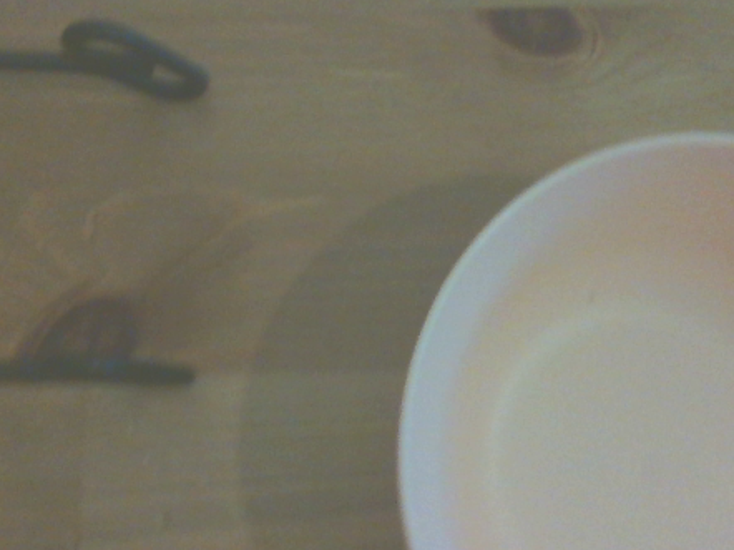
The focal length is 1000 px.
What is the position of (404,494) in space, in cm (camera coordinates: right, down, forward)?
(0.7, 4.3, 19.4)

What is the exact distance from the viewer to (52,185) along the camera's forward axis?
0.26 meters

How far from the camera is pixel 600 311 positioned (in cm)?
25.1

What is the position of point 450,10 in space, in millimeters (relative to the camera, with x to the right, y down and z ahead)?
(23, -71, 273)

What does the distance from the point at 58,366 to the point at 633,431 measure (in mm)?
142

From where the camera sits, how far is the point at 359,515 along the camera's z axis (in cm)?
24.2

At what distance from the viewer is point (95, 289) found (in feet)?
0.83

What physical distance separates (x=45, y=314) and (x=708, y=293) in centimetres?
16.4

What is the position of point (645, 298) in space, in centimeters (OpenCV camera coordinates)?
(6.9, 0.6, 25.1)

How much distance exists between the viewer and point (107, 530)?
24.0 cm

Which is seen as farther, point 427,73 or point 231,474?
point 427,73

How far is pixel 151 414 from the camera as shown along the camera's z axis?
246mm

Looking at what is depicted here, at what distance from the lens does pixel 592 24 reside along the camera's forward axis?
273mm

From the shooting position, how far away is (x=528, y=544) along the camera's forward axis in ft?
0.78

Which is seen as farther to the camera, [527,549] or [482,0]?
[482,0]

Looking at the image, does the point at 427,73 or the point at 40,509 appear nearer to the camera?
the point at 40,509

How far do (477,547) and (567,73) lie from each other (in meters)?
0.13

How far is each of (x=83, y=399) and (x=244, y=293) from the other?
0.05 metres

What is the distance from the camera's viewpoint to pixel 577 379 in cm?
24.8

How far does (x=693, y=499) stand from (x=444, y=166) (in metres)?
0.10

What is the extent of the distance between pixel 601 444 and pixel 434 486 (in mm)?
54
